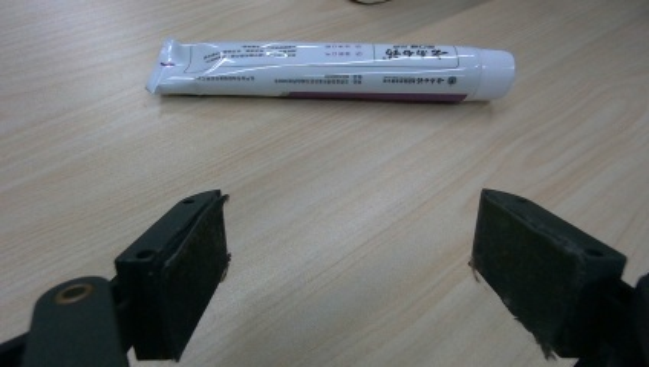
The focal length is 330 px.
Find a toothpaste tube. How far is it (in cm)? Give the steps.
Pixel: (329, 71)
Endpoints: (155, 65), (515, 75)
Span in pixels = √((515 - 155)² + (75 - 65)²) = 360 px
Physical span ≈ 20.1 cm
Depth = focal length × physical span / span in pixels = 330 × 20.1 / 360 = 18.4 cm
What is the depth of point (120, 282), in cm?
6.3
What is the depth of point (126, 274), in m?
0.062
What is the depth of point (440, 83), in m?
0.179
